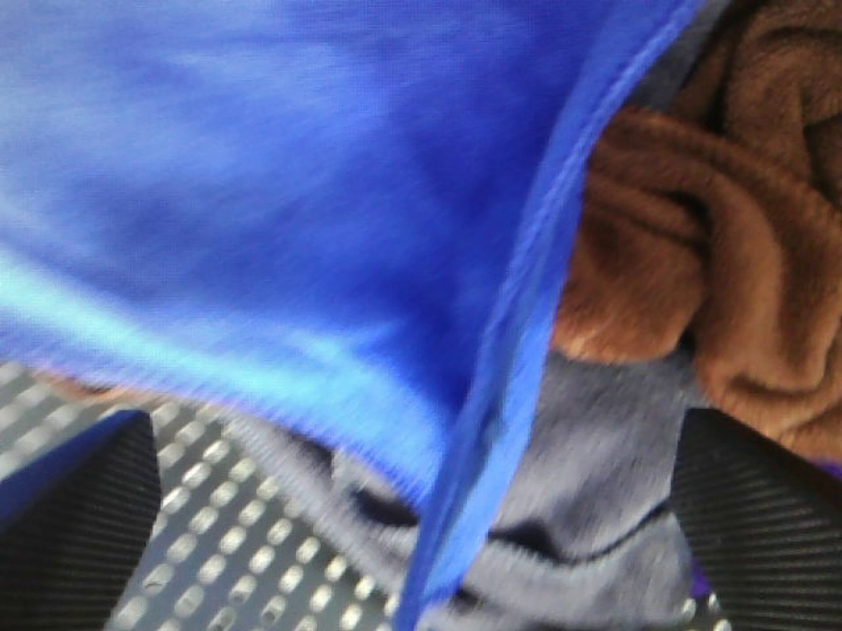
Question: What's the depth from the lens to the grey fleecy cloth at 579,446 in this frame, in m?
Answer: 0.161 m

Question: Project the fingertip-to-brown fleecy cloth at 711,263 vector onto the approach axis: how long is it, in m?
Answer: 0.034 m

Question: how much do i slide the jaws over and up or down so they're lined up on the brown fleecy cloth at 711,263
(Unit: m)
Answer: 0.065 m to the right, 0.026 m up

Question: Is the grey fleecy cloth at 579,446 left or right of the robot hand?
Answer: Right

